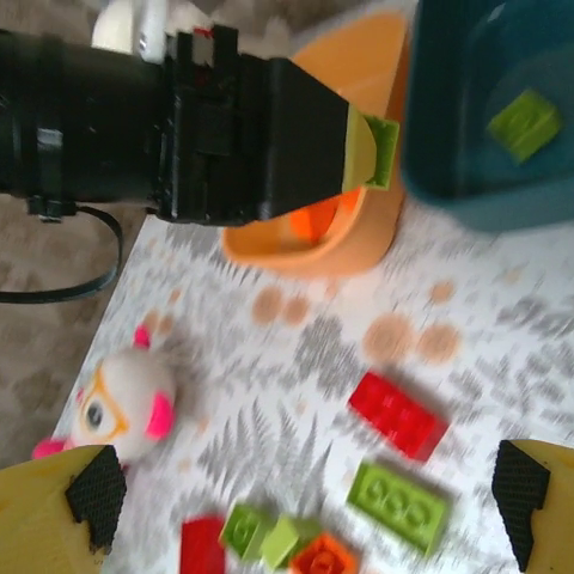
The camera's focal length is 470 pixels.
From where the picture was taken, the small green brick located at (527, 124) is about 0.31 m away.
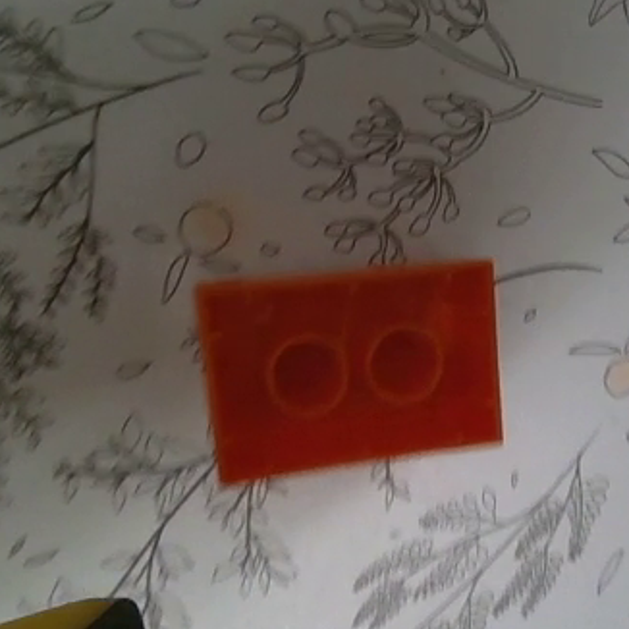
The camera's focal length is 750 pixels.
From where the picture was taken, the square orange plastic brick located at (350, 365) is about 0.12 m away.
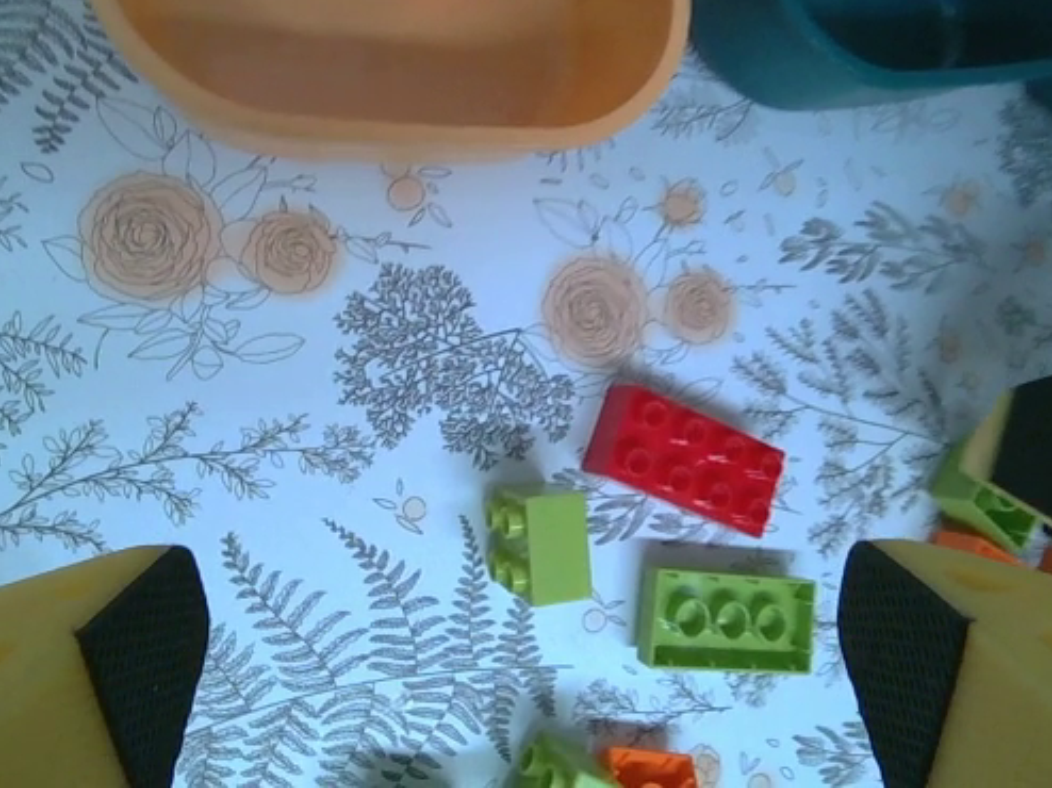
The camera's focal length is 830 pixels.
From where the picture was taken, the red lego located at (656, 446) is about 0.27 m away.
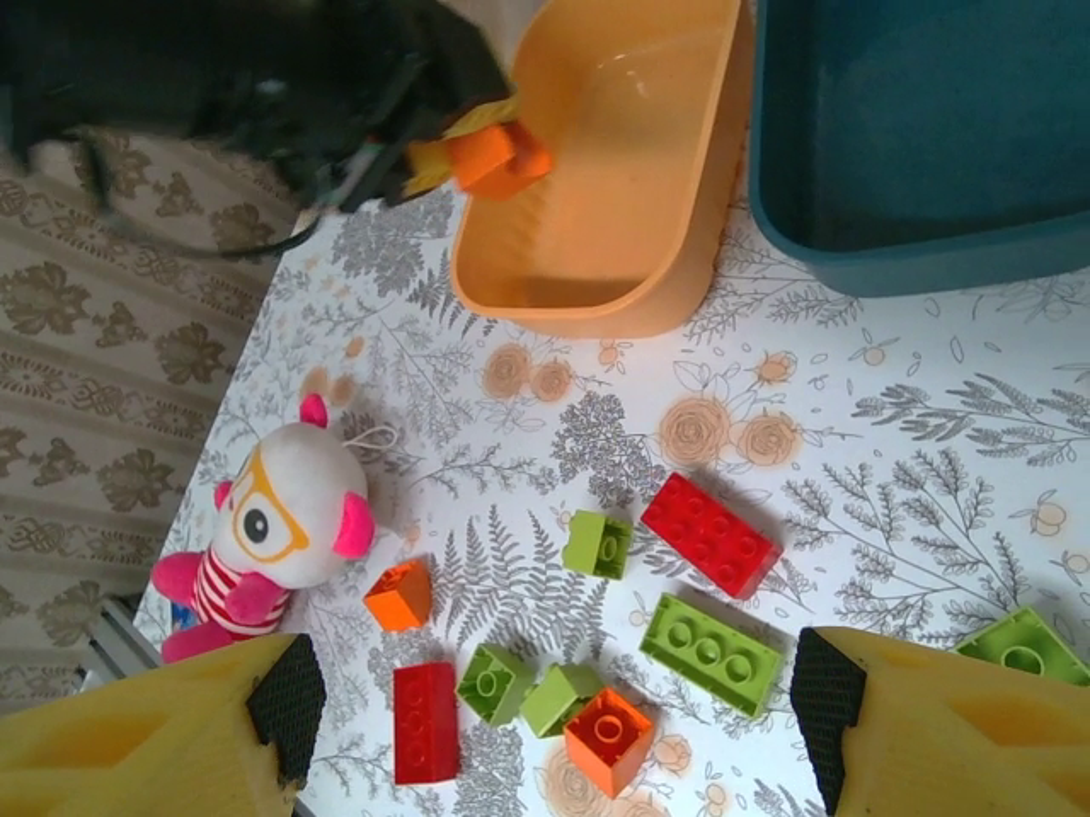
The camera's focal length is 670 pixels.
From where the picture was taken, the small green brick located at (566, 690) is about 0.33 m away.
